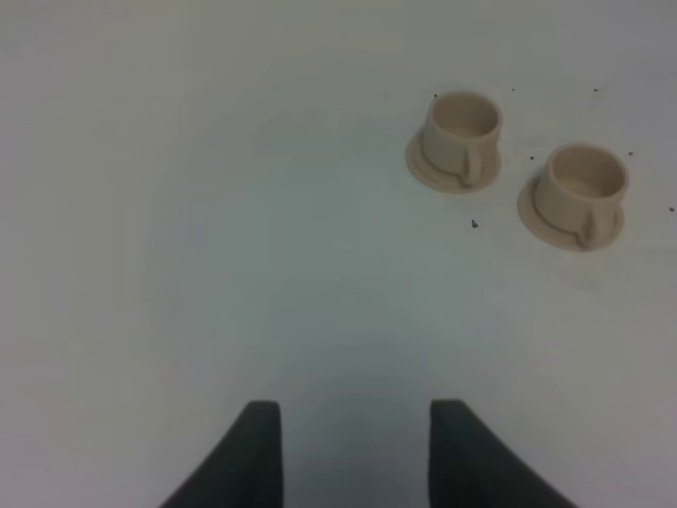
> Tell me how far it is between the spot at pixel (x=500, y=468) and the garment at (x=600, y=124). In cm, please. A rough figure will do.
not in view
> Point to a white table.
(x=160, y=233)
